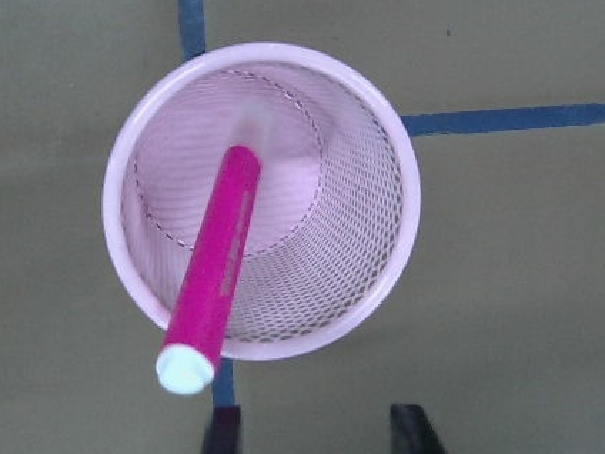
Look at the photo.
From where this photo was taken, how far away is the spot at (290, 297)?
22.7 cm.

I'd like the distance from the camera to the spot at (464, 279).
31.2 cm.

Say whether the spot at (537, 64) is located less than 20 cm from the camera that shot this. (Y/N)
N.

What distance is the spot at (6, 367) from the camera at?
27.6 cm.

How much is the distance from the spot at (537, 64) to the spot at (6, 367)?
26.6 cm.

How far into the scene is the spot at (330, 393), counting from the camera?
31.0 cm.

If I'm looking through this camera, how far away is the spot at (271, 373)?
30.2 cm.

